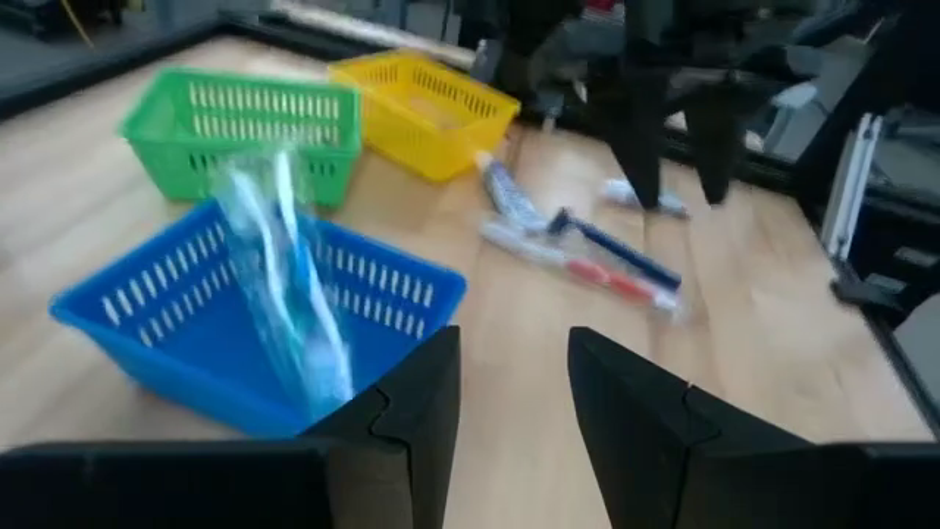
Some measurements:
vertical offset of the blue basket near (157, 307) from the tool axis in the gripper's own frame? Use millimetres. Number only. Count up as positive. -47
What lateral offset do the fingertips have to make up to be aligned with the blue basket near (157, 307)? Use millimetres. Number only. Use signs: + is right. -174
